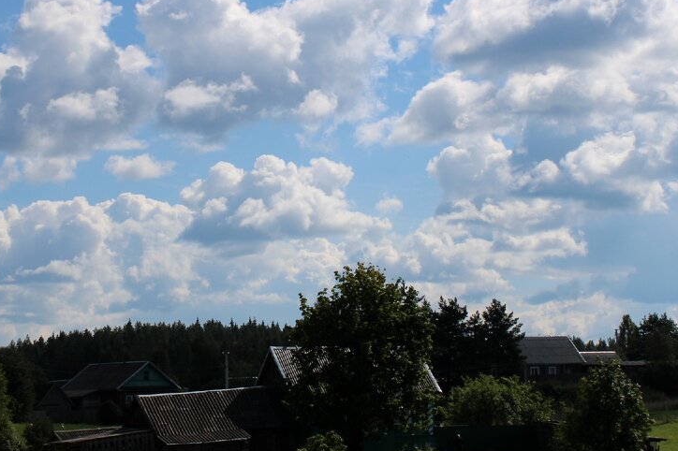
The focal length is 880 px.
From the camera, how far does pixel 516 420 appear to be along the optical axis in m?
60.3

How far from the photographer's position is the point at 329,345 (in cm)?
4666

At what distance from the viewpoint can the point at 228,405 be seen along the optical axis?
53.4 metres

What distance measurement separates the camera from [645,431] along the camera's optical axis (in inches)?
1737

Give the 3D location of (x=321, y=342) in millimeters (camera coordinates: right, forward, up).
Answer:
(-946, 46788, -6210)

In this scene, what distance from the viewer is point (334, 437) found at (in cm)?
4065

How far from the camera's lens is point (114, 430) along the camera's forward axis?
53896 millimetres

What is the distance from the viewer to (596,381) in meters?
44.3

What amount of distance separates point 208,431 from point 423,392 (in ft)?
41.8

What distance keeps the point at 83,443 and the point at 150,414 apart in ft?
13.1

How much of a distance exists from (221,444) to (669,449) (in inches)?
1020

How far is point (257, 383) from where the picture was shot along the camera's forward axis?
61001mm

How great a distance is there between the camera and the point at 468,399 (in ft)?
205

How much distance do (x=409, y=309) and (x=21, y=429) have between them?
31712 millimetres

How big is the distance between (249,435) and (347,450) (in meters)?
6.85

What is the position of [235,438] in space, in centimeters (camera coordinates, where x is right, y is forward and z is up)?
(-589, 5002, -1208)

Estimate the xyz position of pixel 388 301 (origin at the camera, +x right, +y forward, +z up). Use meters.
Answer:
(2.60, 47.66, -4.09)
